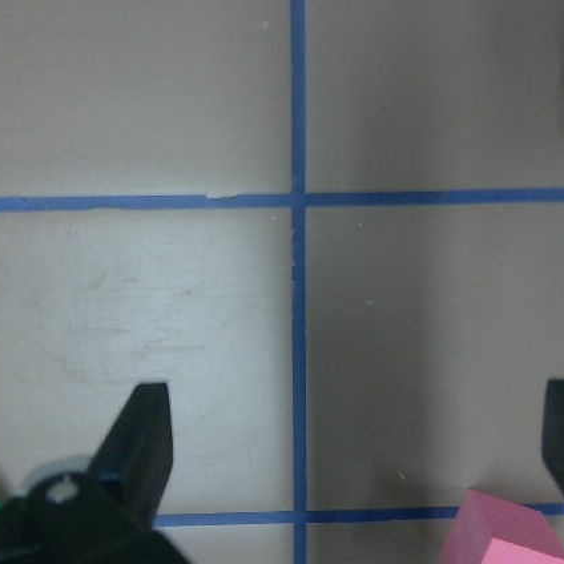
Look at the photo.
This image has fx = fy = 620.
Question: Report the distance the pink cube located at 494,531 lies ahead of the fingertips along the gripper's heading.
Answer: Something like 220 millimetres.

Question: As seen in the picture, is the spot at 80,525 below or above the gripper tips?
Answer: The spot at 80,525 appears below the gripper tips in the picture.

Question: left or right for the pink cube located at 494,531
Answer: Confirmed: right.

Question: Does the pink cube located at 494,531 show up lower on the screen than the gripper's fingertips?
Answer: Yes.

